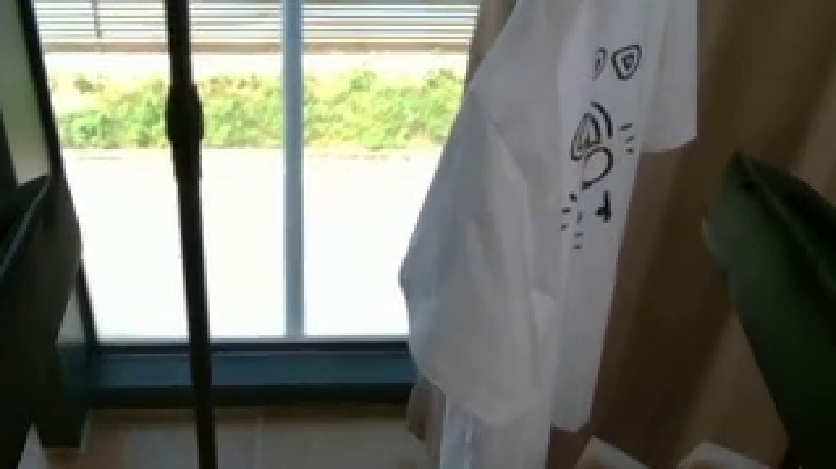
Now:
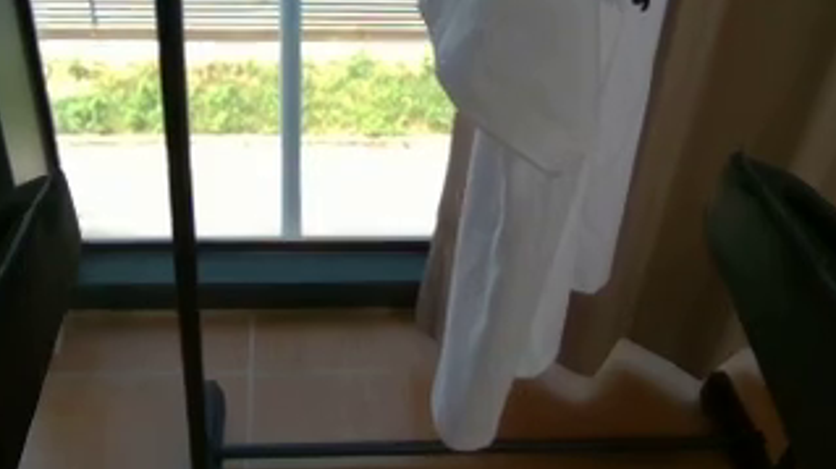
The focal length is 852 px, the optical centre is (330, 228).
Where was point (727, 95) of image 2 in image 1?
[693, 186]
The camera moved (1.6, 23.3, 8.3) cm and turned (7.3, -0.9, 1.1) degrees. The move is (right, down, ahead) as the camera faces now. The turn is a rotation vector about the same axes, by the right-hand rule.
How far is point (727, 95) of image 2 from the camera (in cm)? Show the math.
Match in image 1: (693, 186)
Lens distortion: small
Without the rotation = (693, 186) rotated by (-7.3, 0.9, -1.1) degrees = (710, 288)
Disparity in y = 288 - 95 = 193 px
Pixels from centre = 288 - 228 = 60 px
Depth = (focal length · move down - pixels from centre · move ahead) / disparity = (852 · 23.3 - 60 · 8.3) / 193 = (19851.6 - 498) / 193 = 19353.6 / 193 = 100.3 cm
